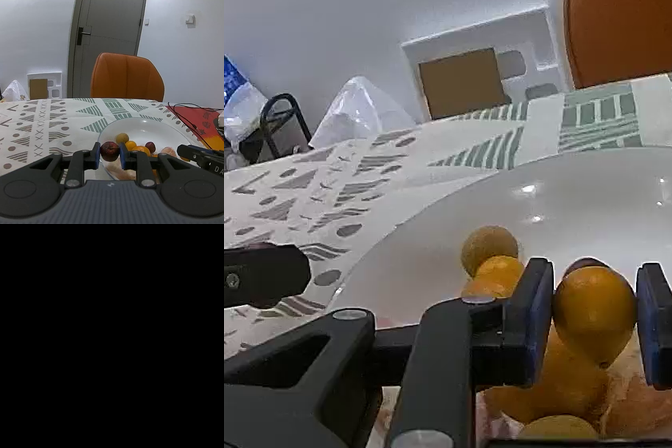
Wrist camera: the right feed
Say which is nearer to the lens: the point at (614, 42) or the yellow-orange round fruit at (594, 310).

the yellow-orange round fruit at (594, 310)

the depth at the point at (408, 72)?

182.3 centimeters

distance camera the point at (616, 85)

45.7 centimeters

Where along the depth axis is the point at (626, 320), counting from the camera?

11.9 centimeters

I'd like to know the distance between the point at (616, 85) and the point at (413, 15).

139.2 centimeters

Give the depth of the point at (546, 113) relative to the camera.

45.5 centimeters

